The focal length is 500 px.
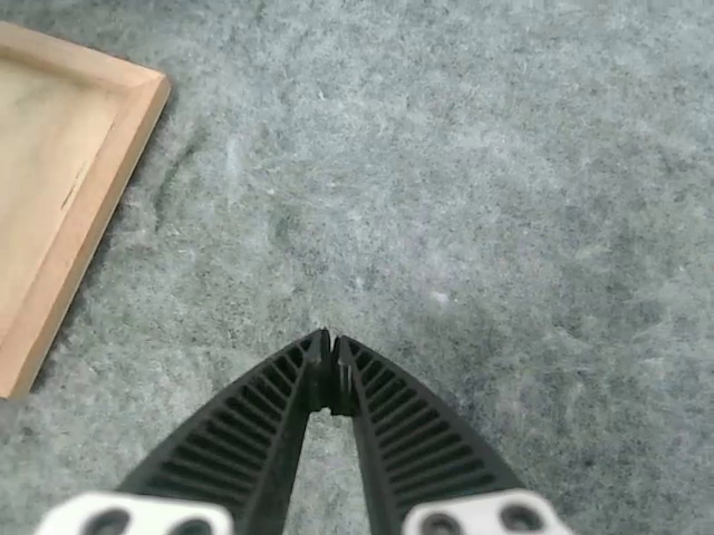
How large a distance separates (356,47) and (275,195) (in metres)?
0.073

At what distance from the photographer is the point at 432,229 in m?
0.190

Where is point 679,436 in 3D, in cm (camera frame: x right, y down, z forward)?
(10.9, 5.9, 17.6)

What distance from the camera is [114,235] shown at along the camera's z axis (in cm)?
18.1

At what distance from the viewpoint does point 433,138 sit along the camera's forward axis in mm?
199

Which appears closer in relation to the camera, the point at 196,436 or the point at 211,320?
the point at 196,436

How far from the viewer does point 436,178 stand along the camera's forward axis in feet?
0.638

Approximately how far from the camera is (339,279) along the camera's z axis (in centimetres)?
18.3

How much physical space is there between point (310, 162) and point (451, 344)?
87 millimetres

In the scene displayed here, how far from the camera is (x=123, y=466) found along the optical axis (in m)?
0.163

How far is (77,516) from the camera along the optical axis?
0.230 ft

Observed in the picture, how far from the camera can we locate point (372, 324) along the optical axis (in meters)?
0.180

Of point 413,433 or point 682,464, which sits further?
point 682,464

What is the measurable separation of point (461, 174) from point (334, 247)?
5.8cm

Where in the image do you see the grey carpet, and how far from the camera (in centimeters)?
(502, 167), 19.8 centimeters

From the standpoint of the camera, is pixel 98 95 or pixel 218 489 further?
pixel 98 95

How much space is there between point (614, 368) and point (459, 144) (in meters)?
0.101

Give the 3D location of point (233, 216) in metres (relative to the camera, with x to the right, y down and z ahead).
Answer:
(-0.049, -0.019, 0.186)
